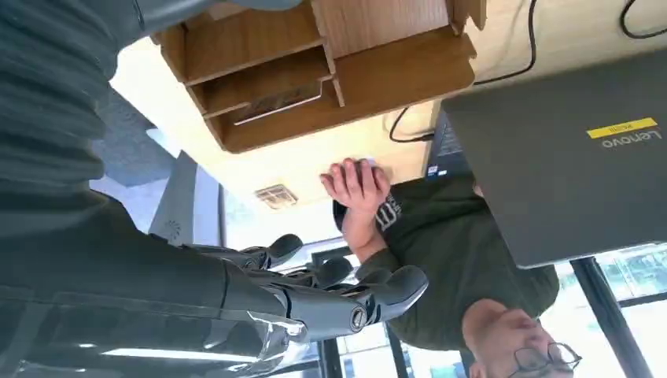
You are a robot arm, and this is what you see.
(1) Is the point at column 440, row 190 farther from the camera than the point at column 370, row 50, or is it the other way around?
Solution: I think the point at column 440, row 190.
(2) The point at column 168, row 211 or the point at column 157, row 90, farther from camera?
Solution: Probably the point at column 168, row 211.
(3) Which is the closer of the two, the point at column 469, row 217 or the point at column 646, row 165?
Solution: The point at column 646, row 165, it seems.
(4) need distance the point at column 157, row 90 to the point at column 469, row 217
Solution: approx 28.3 inches
